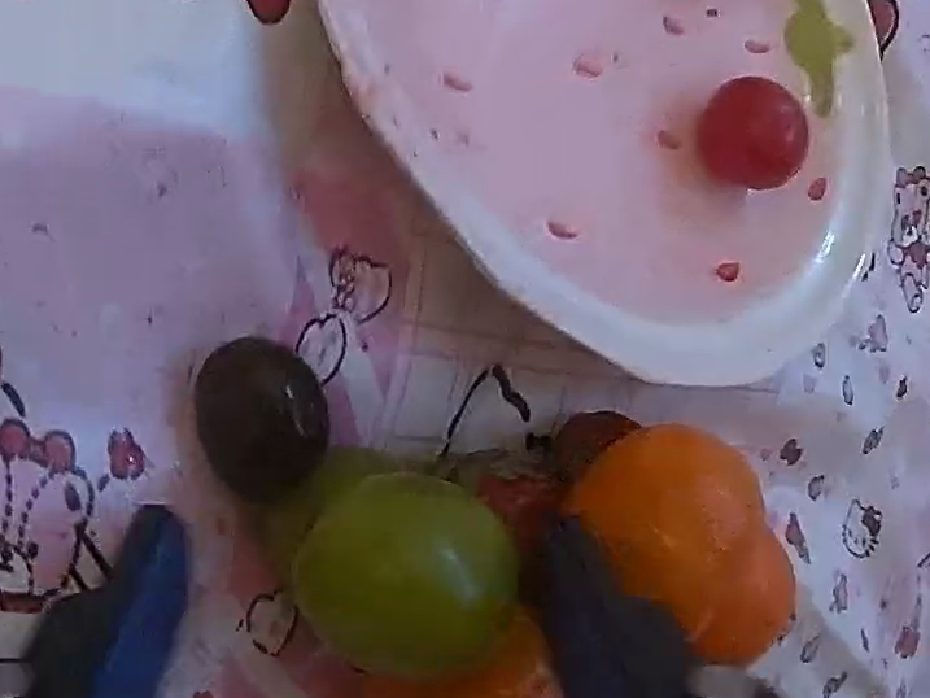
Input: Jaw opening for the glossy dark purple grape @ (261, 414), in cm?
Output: Roughly 2.2 cm
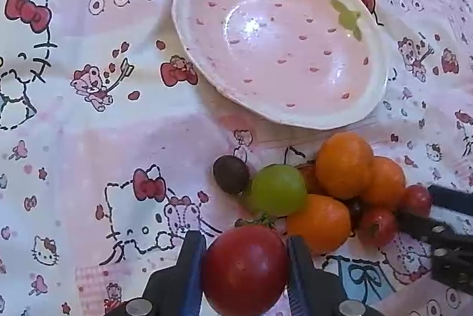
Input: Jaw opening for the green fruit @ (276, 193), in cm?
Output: Roughly 3.4 cm
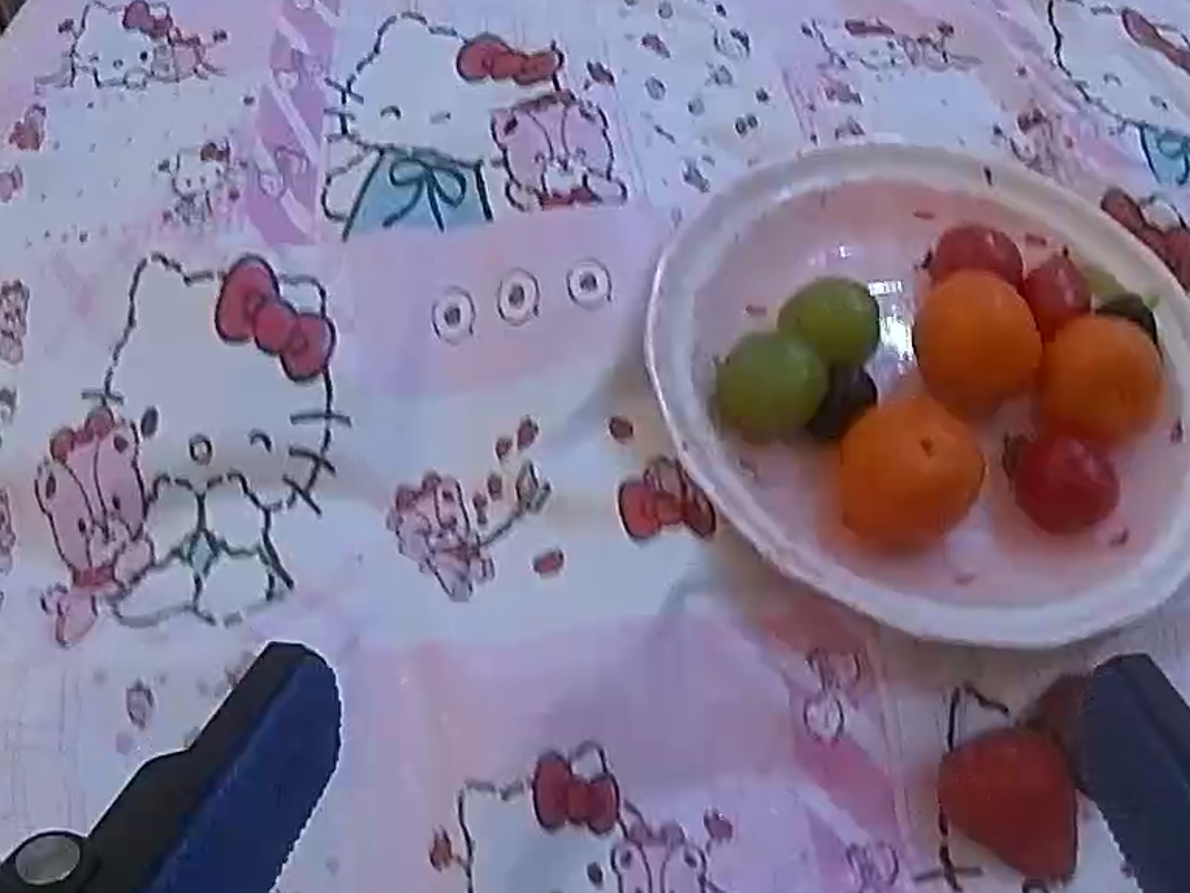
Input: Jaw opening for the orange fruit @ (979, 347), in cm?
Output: Roughly 4.1 cm
